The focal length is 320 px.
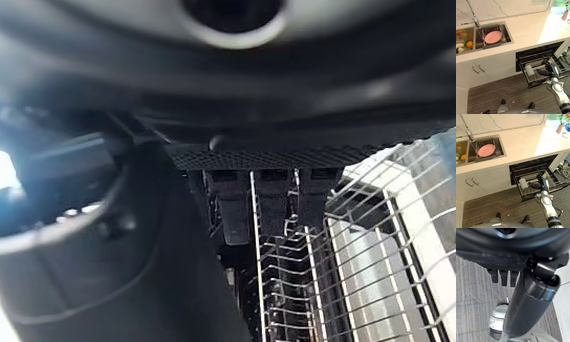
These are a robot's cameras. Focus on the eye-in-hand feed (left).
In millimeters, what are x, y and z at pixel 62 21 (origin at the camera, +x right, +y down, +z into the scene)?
(-22, -20, 47)

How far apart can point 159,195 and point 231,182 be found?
0.066 metres

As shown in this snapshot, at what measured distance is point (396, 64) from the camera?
0.052 meters

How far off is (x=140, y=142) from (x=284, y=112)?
28 mm

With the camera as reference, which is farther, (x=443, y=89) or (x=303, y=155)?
(x=303, y=155)

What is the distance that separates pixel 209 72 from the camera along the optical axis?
0.171ft

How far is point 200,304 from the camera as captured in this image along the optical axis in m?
0.063

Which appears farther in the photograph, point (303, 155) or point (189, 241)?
point (303, 155)

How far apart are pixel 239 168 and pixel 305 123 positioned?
0.101ft

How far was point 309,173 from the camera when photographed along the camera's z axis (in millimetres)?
118

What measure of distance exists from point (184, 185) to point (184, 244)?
1.3 cm

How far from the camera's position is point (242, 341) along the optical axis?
74 mm

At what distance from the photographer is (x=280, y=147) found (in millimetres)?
76

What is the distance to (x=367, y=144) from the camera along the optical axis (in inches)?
2.89

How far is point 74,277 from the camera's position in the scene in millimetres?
51

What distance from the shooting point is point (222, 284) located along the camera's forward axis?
7.1cm

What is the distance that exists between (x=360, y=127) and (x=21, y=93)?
0.199 ft

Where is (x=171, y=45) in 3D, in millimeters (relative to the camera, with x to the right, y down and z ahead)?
(-8, -18, 49)

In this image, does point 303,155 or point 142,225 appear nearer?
point 142,225

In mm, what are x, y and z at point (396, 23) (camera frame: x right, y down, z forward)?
(26, -22, 48)

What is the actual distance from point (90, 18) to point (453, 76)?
0.059m
